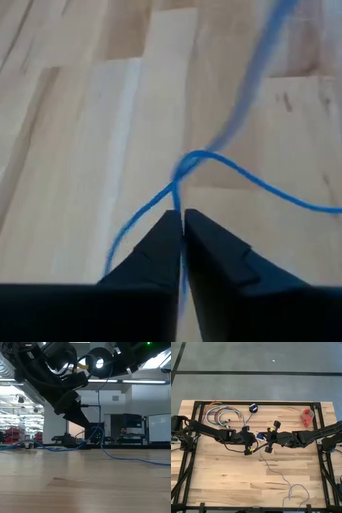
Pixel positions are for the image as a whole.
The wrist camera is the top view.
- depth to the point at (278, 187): 7.1 in
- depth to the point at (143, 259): 2.7 in
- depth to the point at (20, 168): 8.3 in
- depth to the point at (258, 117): 7.9 in
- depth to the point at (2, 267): 7.1 in
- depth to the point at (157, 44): 9.7 in
